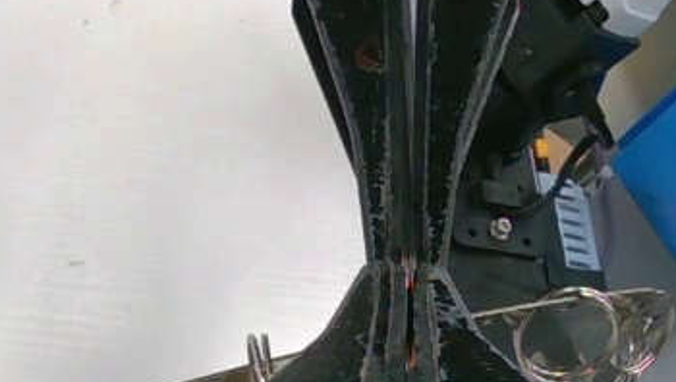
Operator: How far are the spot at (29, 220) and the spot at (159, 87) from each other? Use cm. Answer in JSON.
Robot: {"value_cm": 11.3}
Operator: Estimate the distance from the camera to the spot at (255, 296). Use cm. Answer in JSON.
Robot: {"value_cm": 45.6}
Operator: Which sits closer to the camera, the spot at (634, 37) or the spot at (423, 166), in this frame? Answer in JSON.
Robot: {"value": "spot at (423, 166)"}
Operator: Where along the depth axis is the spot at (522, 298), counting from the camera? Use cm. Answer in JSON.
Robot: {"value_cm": 51.6}
